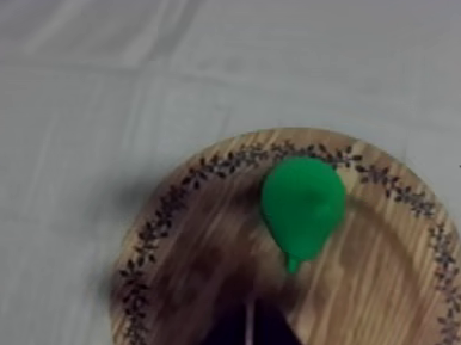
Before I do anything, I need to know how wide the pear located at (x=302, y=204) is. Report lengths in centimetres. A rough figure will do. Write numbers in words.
Six centimetres.
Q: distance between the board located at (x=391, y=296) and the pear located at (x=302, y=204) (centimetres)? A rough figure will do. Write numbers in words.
Twelve centimetres.
